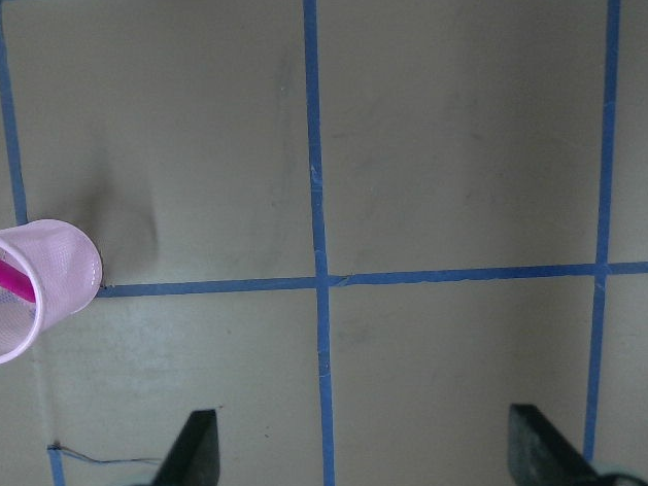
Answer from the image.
lens-to-spot at pixel (x=133, y=475) distance = 0.43 metres
the spot at pixel (x=490, y=208) / the spot at pixel (x=174, y=436) distance = 0.34 metres
lens-to-spot at pixel (x=611, y=70) distance = 0.38 metres
the spot at pixel (x=490, y=208) z distance from camera = 0.39 metres
